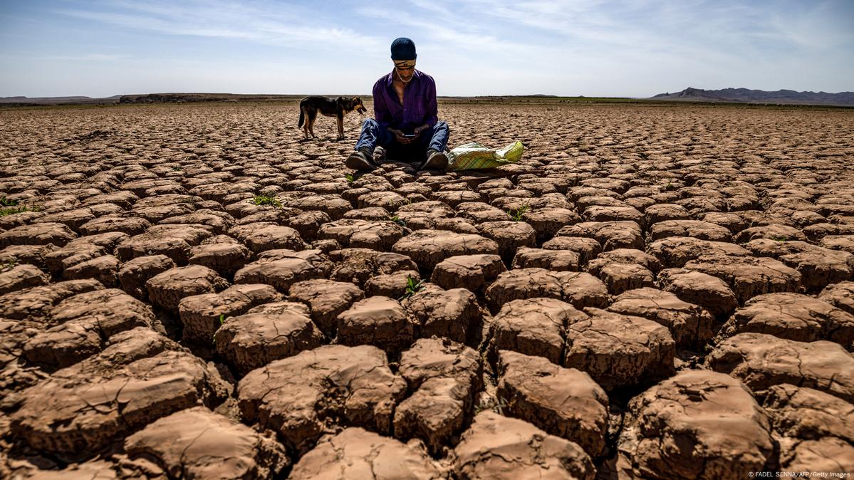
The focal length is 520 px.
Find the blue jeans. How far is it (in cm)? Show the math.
Position in the image: (402, 149)
Opposite edges: (359, 139), (446, 142)
Apparent size = sqrt((446 - 359)**2 + (142 - 139)**2) = 87 px
Physical size ~ 63.7 cm
Depth = focal length * physical size / apparent size = 520 * 63.7 / 87 = 380.7 cm
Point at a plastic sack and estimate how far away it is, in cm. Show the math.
Position in the image: (483, 157)
Opposite edges: (447, 159), (523, 150)
Apparent size = sqrt((523 - 447)**2 + (159 - 150)**2) = 77 px
Physical size ~ 50.6 cm
Depth = focal length * physical size / apparent size = 520 * 50.6 / 77 = 341.7 cm
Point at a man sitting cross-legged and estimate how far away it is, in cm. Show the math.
Position in the image: (404, 116)
Opposite edges: (400, 159), (409, 39)
Apparent size = sqrt((409 - 400)**2 + (159 - 39)**2) = 120 px
Physical size ~ 85.3 cm
Depth = focal length * physical size / apparent size = 520 * 85.3 / 120 = 369.6 cm
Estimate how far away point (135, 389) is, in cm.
144.6
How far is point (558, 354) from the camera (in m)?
1.59
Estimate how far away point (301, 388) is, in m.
1.48
